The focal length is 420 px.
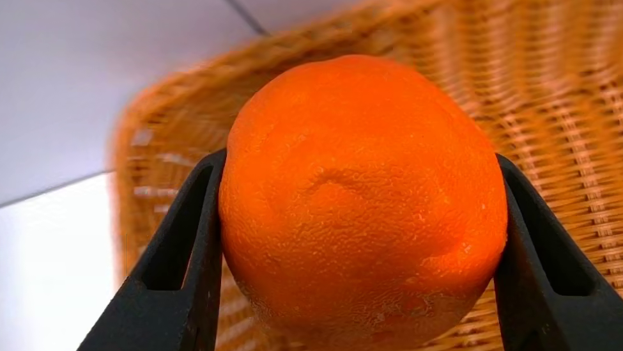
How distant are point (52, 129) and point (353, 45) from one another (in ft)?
0.56

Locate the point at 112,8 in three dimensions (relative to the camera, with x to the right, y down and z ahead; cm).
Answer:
(-7.0, -5.9, 14.6)

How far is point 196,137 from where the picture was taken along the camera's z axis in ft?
0.70

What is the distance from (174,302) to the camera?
75mm

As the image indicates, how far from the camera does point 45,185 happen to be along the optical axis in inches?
12.29

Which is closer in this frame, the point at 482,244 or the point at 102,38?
the point at 482,244

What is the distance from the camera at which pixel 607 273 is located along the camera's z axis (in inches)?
7.33

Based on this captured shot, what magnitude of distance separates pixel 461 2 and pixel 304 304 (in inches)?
5.13

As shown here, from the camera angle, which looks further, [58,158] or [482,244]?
[58,158]

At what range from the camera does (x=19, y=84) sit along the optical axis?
0.18m

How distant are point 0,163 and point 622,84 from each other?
349mm

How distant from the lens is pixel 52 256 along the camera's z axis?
31.8 cm

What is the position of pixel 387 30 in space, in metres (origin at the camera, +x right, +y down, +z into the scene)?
(0.030, -0.058, 0.166)

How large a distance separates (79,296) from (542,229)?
0.32m

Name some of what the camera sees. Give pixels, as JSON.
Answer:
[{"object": "orange fruit", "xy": [362, 204]}]

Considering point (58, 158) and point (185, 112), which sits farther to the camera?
point (58, 158)

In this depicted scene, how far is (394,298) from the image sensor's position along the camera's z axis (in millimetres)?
84

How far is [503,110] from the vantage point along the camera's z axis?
209 millimetres
